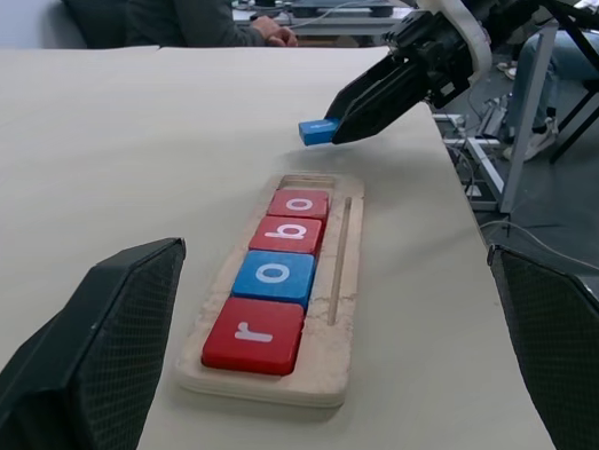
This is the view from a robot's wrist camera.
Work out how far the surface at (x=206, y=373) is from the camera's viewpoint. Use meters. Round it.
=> 0.14 m
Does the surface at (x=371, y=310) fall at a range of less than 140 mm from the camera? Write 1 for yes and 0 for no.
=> 0
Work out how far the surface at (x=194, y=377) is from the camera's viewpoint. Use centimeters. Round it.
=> 14 cm
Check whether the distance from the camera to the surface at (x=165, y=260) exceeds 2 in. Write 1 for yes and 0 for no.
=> 1
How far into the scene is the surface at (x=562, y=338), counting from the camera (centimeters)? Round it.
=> 7 cm
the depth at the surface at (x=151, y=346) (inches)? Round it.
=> 3 in
